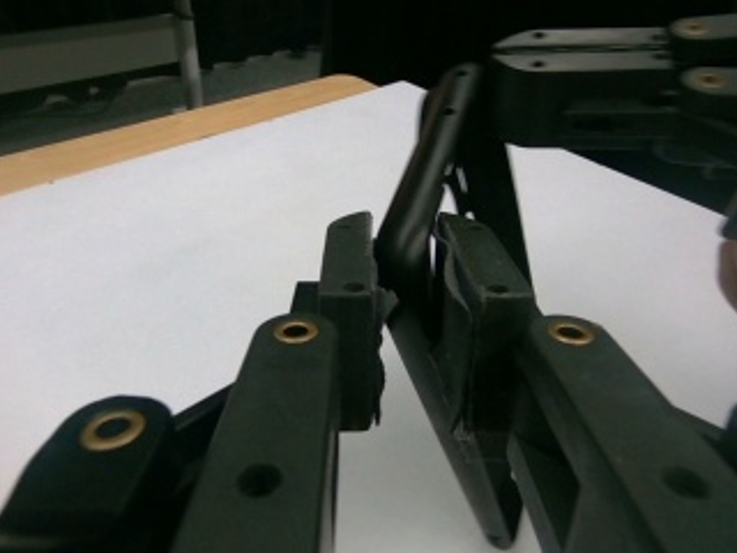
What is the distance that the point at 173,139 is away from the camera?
1.548 ft

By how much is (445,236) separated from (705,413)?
0.825 feet

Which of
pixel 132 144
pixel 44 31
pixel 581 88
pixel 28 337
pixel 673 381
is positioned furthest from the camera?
pixel 44 31

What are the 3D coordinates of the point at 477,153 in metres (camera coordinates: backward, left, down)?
(-0.141, -0.031, -0.035)

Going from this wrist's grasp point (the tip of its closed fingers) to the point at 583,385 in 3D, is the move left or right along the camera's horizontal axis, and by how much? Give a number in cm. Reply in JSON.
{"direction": "right", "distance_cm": 1.7}

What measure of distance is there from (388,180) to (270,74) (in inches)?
82.96

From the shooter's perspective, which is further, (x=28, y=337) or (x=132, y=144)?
(x=132, y=144)

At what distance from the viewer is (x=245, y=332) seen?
0.919ft

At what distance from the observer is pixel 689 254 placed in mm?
391

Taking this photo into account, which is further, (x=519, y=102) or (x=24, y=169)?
(x=24, y=169)

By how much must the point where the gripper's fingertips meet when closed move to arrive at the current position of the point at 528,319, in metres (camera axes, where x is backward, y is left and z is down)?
(0.031, -0.015, 0.005)

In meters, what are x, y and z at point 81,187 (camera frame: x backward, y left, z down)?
(-0.369, 0.212, -0.066)

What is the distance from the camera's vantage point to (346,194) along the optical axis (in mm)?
399

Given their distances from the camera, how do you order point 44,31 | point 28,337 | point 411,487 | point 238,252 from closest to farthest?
point 411,487 < point 28,337 < point 238,252 < point 44,31

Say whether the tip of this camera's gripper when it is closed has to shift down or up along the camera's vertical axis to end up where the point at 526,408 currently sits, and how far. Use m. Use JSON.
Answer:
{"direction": "down", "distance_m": 0.019}

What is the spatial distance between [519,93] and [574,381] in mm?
88

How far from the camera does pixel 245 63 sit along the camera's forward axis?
2357mm

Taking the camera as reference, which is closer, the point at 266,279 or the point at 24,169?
the point at 266,279

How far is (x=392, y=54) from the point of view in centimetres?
139.0

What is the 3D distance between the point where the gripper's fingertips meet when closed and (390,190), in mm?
310

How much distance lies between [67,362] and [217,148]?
240 millimetres

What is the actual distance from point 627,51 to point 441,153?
0.061 meters

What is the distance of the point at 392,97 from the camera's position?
1.847ft

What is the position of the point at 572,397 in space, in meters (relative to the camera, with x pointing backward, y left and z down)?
(-0.062, -0.025, 0.015)

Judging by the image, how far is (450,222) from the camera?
10.8cm

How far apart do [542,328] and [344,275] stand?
34 mm

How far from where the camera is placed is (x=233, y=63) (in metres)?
2.299
